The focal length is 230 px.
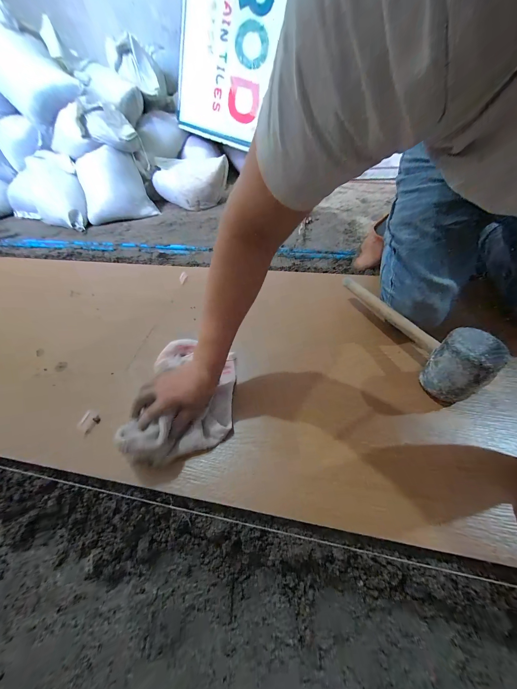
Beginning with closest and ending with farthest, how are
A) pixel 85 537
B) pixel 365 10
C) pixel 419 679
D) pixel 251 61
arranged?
pixel 365 10, pixel 419 679, pixel 85 537, pixel 251 61

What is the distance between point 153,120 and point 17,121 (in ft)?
1.99

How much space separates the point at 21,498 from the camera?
37.6cm

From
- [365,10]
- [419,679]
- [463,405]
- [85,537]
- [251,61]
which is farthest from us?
[251,61]

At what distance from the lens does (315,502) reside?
0.32 meters

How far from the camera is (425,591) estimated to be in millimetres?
295

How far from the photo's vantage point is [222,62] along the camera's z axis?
121.0 centimetres

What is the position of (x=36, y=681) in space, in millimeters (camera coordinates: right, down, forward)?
(-280, 425, 286)

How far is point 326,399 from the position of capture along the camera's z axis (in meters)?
0.42

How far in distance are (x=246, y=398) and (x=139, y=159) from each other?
1.49m

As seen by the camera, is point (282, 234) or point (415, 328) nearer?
point (282, 234)

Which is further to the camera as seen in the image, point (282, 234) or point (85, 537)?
point (85, 537)

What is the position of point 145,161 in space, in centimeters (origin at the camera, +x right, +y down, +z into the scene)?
(-60.9, -98.9, 122.7)

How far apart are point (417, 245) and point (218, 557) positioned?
600mm

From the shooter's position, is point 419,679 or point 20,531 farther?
point 20,531

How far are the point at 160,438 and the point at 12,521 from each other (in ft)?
0.98

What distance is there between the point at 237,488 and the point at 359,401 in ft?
0.84

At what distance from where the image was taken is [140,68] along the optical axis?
113.9 cm

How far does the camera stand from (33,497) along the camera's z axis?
0.38 metres

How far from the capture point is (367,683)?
275 millimetres

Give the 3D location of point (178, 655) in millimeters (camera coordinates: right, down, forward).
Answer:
(-104, 403, 294)

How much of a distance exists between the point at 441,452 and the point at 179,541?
1.403ft

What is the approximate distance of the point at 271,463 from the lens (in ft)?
1.19
